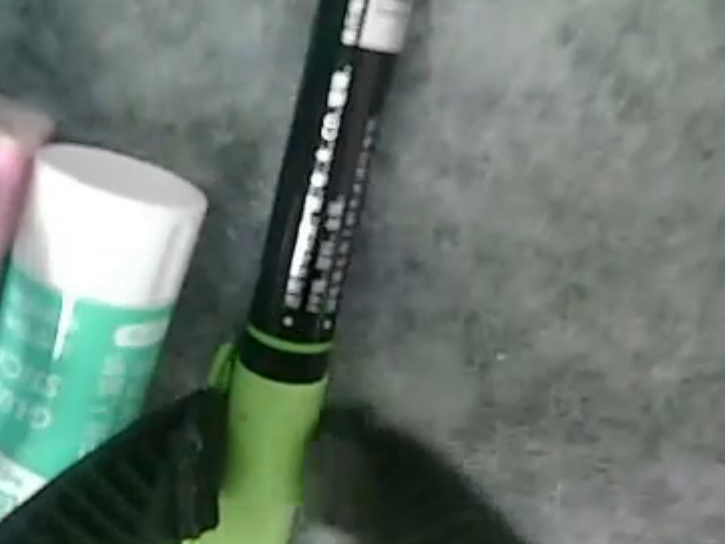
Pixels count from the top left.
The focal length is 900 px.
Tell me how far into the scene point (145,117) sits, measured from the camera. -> It's about 10.9 cm away.
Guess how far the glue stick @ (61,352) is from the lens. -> Its depth is about 10.0 cm.
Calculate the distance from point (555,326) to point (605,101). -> 2.9 cm or so.
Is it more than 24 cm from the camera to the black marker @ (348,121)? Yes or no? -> no
